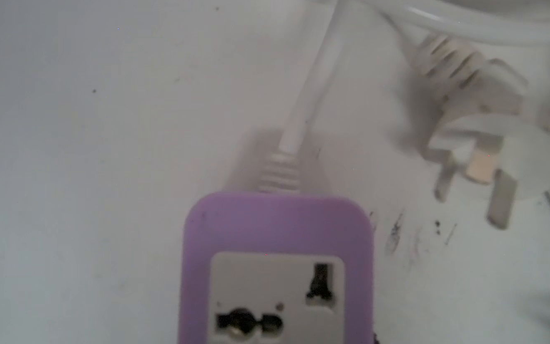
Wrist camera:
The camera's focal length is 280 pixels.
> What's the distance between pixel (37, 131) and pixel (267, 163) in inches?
3.3
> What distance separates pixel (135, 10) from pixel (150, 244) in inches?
3.2
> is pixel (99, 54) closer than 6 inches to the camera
yep
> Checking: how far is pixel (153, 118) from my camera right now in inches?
4.0
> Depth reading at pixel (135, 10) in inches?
4.2
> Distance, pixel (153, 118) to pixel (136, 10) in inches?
1.5
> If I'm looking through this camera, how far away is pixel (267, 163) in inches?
3.9
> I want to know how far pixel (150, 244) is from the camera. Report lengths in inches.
3.8
